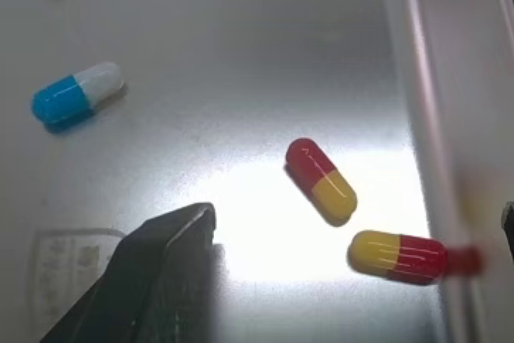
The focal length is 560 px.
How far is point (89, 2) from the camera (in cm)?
13.7
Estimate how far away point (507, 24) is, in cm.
11.3
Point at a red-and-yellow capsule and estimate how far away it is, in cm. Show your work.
Position in the image: (404, 258)
Opposite edges: (349, 250), (446, 265)
Size in pixels = √((446 − 349)² + (265 − 250)²) = 98 px
Real size ≈ 2.0 cm
Depth = focal length × real size / size in pixels = 560 × 2.0 / 98 = 11.4 cm
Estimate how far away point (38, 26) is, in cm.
13.4
